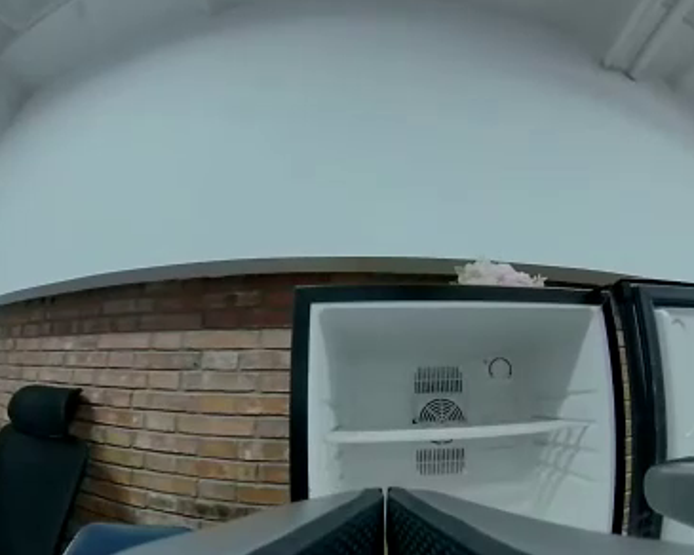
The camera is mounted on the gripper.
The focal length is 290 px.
Operator: How far does the camera sit from the surface at (417, 135)? Give it in millimetres.
Robot: 767 mm.
Operator: The surface at (561, 540) and the surface at (392, 139): distance? Give it in millimetres.
Robot: 852 mm.
Operator: depth from camera for the surface at (618, 514)
Give it in millimetres.
Robot: 186 mm.
Operator: How far from the camera would you say the surface at (497, 236) is? Give it in millimetres.
Robot: 645 mm.
Operator: What's the front-to-back distance from the surface at (561, 540) to the surface at (470, 512), relative to the camera? Give it in millimetres.
Robot: 26 mm.
